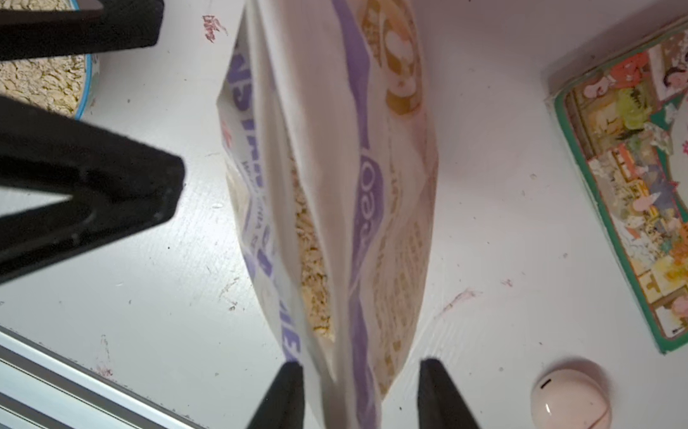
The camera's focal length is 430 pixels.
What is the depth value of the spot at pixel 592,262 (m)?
0.287 metres
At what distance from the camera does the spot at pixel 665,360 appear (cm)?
30.3 centimetres
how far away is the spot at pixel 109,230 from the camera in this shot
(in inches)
3.3 inches
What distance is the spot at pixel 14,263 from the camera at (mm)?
78 millimetres
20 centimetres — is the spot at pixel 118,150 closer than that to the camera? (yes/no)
yes
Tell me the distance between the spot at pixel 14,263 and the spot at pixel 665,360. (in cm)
36.6 centimetres
